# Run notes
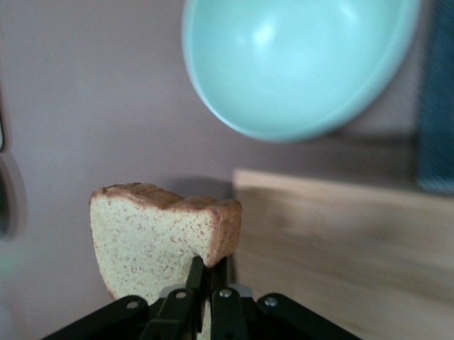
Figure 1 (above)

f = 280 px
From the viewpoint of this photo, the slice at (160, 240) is 16.0 cm away.
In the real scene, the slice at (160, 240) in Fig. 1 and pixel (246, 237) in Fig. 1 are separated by 10.2 cm, point to point.
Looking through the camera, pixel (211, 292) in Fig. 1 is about 12.2 cm away.
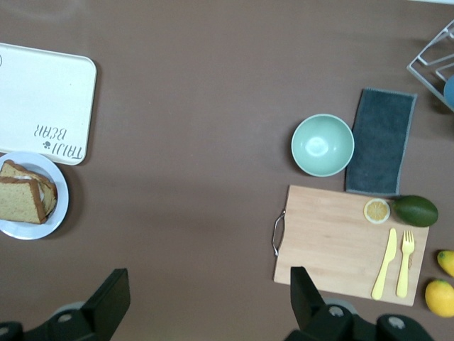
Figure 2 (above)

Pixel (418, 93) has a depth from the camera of 61.3 cm.
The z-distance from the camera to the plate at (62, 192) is 65.7 cm.
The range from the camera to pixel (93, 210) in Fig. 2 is 68.6 cm.
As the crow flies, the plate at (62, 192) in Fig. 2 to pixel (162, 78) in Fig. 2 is 36.3 cm.
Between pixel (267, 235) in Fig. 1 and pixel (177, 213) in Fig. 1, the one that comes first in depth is pixel (177, 213) in Fig. 1.
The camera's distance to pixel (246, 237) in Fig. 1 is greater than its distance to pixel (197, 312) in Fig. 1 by 12.0 cm.
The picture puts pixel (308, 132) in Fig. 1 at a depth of 16.2 cm.
